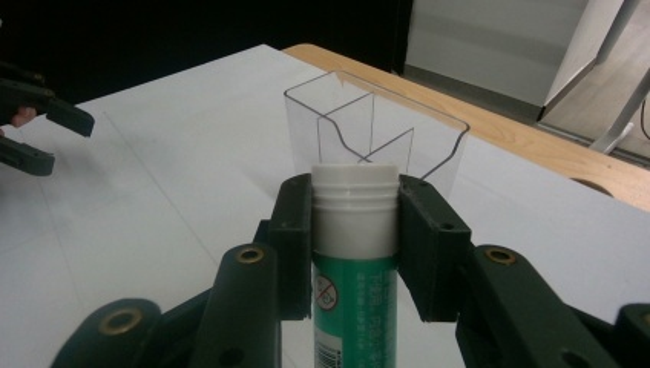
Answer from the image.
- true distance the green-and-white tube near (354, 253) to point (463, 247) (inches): 1
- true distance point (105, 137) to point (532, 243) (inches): 19
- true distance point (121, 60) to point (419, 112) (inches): 32
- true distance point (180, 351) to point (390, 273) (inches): 2
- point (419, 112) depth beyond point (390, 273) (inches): 6
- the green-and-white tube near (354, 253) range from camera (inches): 4
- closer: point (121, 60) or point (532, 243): point (532, 243)
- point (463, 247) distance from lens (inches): 3
